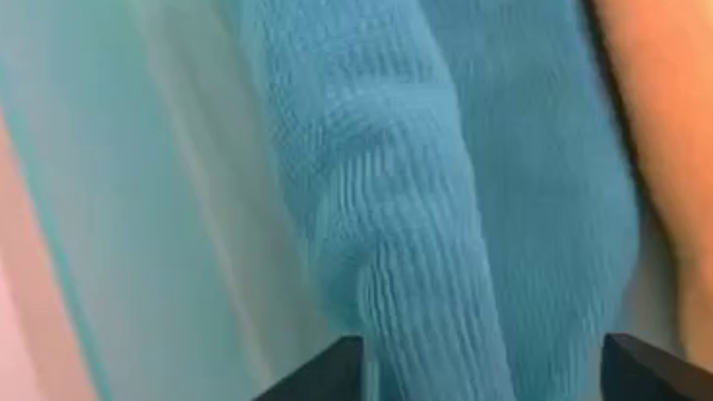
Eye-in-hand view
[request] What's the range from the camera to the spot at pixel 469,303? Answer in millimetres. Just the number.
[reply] 102
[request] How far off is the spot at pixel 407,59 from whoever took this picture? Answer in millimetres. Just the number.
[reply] 119
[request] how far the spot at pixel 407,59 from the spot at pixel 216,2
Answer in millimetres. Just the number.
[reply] 73
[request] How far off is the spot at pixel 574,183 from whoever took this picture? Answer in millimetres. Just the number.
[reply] 137
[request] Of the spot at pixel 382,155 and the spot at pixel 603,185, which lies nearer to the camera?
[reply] spot at pixel 382,155
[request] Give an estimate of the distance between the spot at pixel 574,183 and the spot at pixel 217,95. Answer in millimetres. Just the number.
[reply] 90
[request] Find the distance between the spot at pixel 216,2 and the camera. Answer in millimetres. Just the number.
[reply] 171
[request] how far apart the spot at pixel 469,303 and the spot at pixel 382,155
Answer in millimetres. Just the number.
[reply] 29
